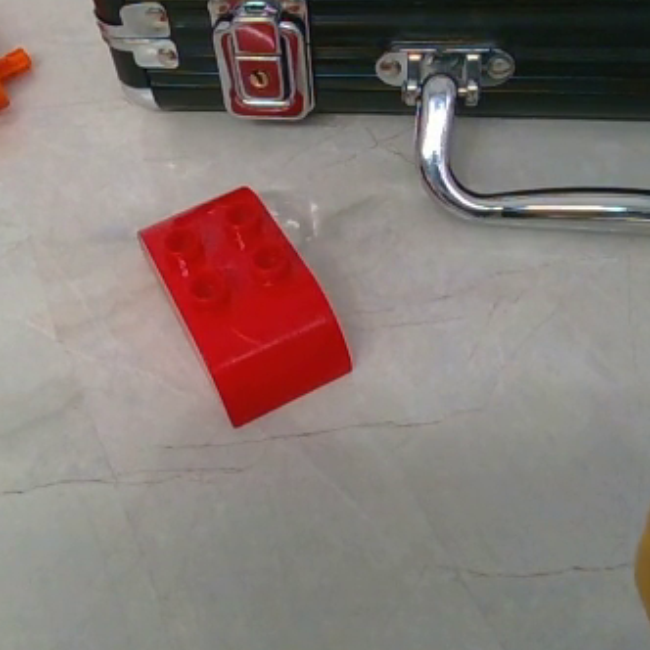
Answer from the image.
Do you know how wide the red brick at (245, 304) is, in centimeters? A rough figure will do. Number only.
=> 3
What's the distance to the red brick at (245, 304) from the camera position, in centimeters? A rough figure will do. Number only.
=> 18
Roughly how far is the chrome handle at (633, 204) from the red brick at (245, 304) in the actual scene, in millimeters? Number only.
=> 100
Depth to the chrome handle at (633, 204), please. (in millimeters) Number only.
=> 191
